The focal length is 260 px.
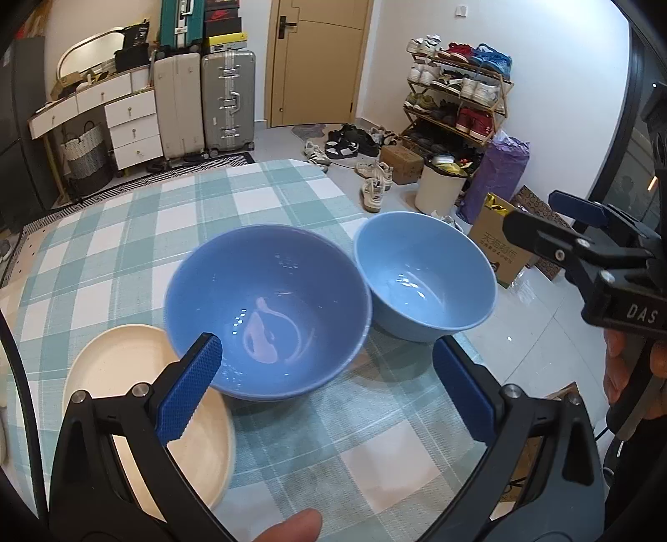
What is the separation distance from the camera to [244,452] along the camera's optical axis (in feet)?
0.574

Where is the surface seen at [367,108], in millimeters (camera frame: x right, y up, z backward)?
(410, 1534, -2245)

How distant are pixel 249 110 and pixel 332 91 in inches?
41.74

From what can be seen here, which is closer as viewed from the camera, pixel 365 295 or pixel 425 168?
pixel 365 295

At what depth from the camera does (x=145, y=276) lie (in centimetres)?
29.8

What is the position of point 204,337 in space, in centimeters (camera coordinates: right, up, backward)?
(-5.1, -3.3, -9.7)

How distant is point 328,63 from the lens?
1818 millimetres

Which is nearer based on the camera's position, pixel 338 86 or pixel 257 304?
pixel 257 304

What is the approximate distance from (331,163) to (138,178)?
1.305 metres

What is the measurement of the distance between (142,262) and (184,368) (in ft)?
1.081

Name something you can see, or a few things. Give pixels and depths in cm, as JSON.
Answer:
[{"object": "paler bowl", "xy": [425, 275], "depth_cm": 32.3}, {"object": "teal-and-white checked tablecloth", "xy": [125, 250], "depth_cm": 32.4}, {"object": "darker bowl", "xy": [267, 309], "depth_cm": 26.9}]

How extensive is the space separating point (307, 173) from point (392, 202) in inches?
35.80

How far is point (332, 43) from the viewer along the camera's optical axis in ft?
5.456

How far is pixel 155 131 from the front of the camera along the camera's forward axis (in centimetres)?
119.8

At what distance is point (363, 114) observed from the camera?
232.7cm

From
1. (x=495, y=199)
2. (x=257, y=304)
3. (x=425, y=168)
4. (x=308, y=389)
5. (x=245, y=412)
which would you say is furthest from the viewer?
(x=425, y=168)

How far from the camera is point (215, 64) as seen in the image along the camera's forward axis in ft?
3.570

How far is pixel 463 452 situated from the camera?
0.603 ft
